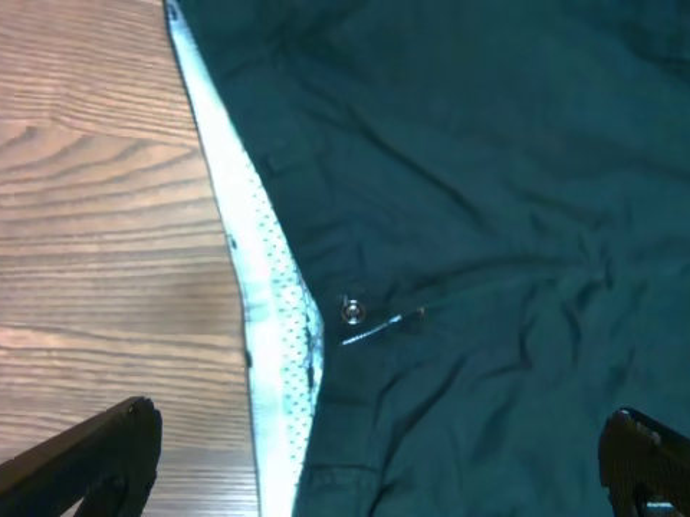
Input: The small metal button at (351,310) is how far from the camera?
Output: approx. 324 mm
Input: please estimate depth for the point at (134,354)
Output: approx. 304 mm
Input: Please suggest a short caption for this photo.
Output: Dark garment spread on a wooden surface
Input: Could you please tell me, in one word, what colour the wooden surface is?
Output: Brown
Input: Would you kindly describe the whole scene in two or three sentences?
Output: A dark fabric item, which looks like a garment, lies slightly wrinkled on a wood-grain surface. A pale, dotted strip shows along its left edge, and a small round metal fastener sits on the dark fabric near a short, light-coloured line. Black gripper fingers are visible at the lower left and lower right edges.
